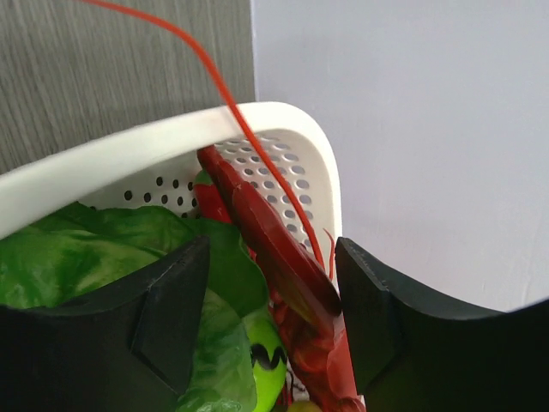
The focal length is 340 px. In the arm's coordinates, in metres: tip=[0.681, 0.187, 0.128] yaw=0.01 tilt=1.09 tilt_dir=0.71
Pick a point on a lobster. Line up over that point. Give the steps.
Lobster: pixel (273, 242)
Going straight down, the gripper lands at: (205, 228)
Offset right in the picture: about -0.016 m (as if seen from straight overhead; perspective puts the point's pixel right of the landing spot)
Offset up in the picture: about 0.009 m (as if seen from straight overhead; perspective puts the point's pixel below the landing spot)
Picture right, in the arm's axes = (cos(yaw), sin(yaw)) = (cos(0.01), sin(0.01)) = (1.000, 0.010)
Picture up, in the arm's axes = (-sin(yaw), cos(yaw)) = (-0.010, 1.000)
Move = offset right * picture right + offset up * picture up = -0.016 * (1.000, 0.010) + 0.009 * (-0.010, 1.000) = (-0.016, 0.009) m
Goal = tip + move = (0.681, 0.187) + (-0.016, 0.009) = (0.665, 0.196) m
Distance to move = sqrt((-0.016)^2 + 0.009^2) = 0.018 m
Lined up to begin with (within 0.02 m)? 0.018 < 0.02, so yes
